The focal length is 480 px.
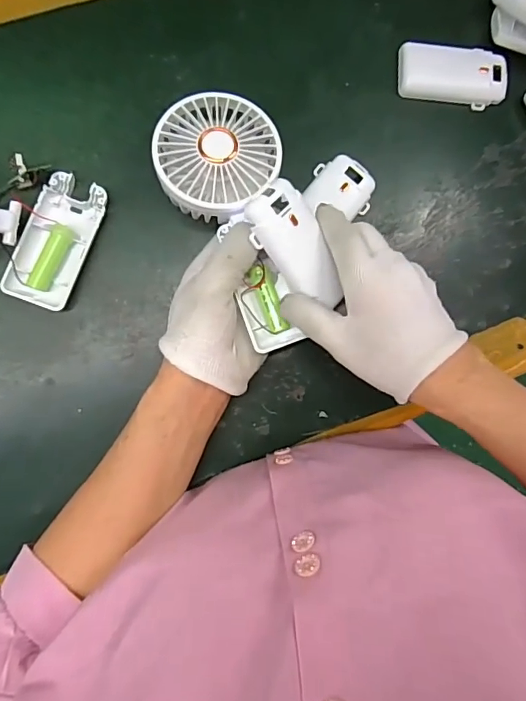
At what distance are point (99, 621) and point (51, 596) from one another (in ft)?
0.180

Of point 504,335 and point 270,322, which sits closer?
point 270,322

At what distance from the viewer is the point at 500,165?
39.6cm

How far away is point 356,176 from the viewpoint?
371 mm

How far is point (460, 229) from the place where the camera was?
0.392 metres

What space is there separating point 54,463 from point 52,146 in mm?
231

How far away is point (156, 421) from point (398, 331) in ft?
0.532

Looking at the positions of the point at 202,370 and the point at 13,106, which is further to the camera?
the point at 13,106

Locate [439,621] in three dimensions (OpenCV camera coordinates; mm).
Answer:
(81, 123, 227)

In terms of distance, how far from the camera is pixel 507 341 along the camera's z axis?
0.399 m

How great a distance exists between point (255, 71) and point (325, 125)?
0.070m

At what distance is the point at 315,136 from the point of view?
14.73 inches

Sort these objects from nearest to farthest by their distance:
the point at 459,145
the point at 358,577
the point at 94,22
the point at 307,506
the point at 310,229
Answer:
1. the point at 358,577
2. the point at 307,506
3. the point at 310,229
4. the point at 94,22
5. the point at 459,145

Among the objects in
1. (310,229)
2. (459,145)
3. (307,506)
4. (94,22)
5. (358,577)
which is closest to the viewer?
(358,577)

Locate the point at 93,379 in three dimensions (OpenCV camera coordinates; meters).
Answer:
(-0.123, 0.020, 0.360)

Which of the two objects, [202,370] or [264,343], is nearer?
[202,370]

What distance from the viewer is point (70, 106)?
35.3 cm

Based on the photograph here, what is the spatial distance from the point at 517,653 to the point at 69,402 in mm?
303

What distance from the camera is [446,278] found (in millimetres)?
393

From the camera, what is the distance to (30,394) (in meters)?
0.357

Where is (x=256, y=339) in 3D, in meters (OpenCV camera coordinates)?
(-0.004, -0.008, 0.340)

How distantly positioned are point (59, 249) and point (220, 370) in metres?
0.148

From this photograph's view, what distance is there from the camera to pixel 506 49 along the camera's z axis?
0.382 m
